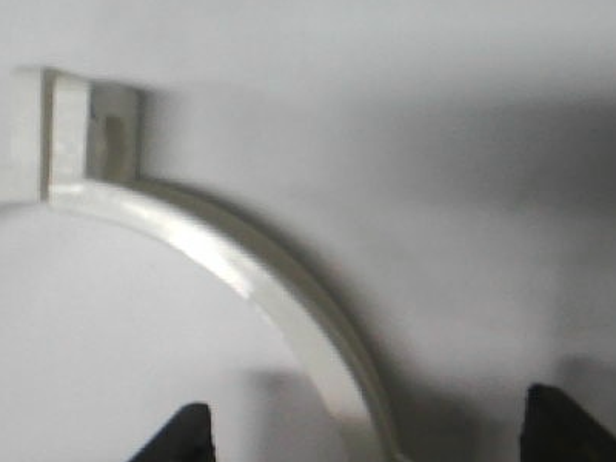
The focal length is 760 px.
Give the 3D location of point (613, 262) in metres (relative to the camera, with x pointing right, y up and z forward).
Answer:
(0.054, -0.006, 0.131)

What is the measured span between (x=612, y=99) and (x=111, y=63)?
9.1 centimetres

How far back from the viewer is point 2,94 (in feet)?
0.49

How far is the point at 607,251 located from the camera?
132mm

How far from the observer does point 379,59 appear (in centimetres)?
13.6

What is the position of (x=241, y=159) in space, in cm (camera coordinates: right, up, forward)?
(-1.2, 1.3, 14.1)

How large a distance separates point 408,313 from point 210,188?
44 mm

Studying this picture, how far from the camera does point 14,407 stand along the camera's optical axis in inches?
6.03

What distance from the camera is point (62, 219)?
14.9 centimetres

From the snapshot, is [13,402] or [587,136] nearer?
[587,136]

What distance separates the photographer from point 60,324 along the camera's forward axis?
15.1 centimetres

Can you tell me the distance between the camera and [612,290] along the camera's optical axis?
0.432 feet

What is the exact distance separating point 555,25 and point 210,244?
70mm

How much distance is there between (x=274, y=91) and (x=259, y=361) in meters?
0.05

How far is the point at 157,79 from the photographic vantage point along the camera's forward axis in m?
0.14

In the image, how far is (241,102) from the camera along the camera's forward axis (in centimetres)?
14.0

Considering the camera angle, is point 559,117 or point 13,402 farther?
point 13,402

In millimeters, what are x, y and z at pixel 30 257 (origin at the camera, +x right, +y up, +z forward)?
(-53, -5, 151)

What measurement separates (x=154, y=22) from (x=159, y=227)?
0.136 ft

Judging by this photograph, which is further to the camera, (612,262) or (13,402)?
(13,402)

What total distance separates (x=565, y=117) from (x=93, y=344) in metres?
0.10
